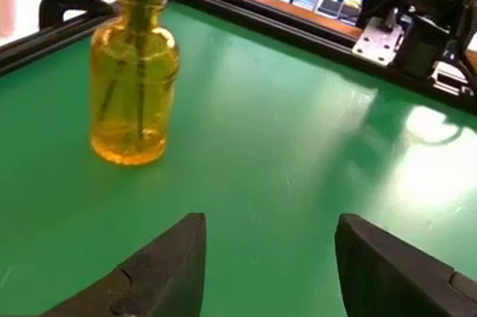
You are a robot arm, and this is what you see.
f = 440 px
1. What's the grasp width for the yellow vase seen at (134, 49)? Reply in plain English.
A grasp on the yellow vase seen at (134, 49) requires a jaw opening of about 2.4 in.
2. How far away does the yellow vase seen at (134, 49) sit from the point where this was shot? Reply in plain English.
The camera sees the yellow vase seen at (134, 49) at a depth of 11.9 in.
